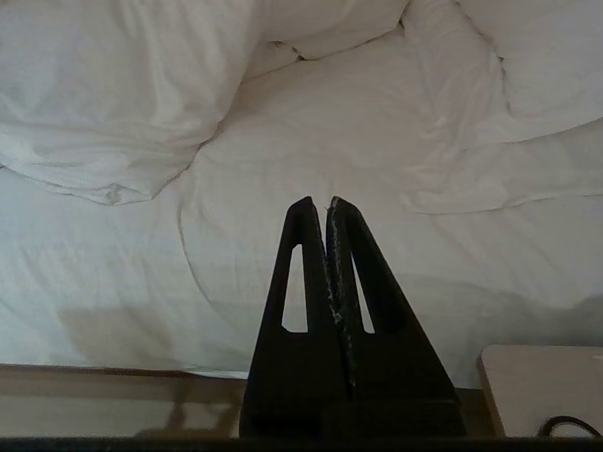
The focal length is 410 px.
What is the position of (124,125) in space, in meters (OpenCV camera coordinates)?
(-0.237, -0.134, 0.540)

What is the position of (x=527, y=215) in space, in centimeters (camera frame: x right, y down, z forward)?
(27.7, -1.3, 49.8)

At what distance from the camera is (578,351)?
1.457 feet

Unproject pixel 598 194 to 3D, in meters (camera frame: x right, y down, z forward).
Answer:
(0.371, -0.039, 0.506)

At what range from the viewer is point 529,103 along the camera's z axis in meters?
0.494

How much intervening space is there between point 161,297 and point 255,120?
31.6 cm

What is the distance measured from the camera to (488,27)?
25.26 inches

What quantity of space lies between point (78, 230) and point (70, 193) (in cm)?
5.6

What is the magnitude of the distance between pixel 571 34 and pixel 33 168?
0.667m

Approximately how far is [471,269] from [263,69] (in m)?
0.536

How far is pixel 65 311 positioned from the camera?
20.62 inches

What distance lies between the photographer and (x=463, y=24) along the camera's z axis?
29.23 inches

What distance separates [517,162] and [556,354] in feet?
0.747

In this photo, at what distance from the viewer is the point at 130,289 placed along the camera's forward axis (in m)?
0.499

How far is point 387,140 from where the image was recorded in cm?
60.6

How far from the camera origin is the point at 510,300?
1.524ft

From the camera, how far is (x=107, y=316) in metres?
0.521

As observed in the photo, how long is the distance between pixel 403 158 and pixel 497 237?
0.534 ft
